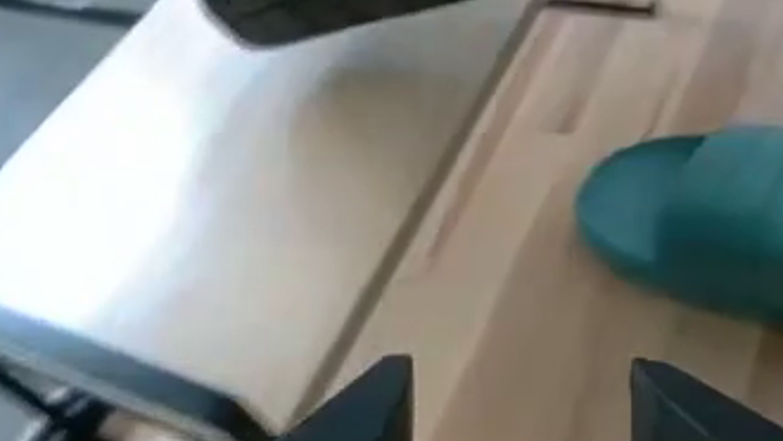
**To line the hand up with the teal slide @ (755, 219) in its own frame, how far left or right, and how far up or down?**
12.7 cm to the right and 4.9 cm down

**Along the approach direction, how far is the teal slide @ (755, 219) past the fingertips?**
25.1 cm

